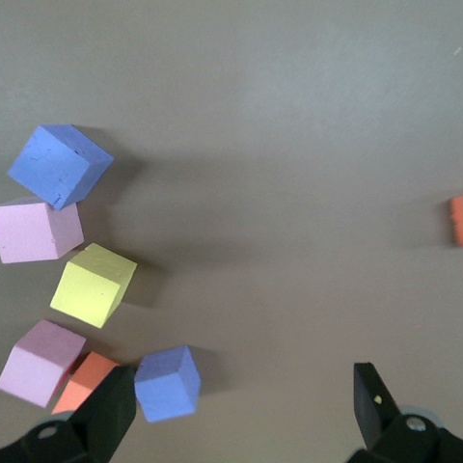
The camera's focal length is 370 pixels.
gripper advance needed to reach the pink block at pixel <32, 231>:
0.221 m
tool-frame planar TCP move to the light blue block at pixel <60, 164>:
left: 0.191 m, up: 0.103 m
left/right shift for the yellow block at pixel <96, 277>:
left: 0.168 m
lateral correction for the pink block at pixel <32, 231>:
left
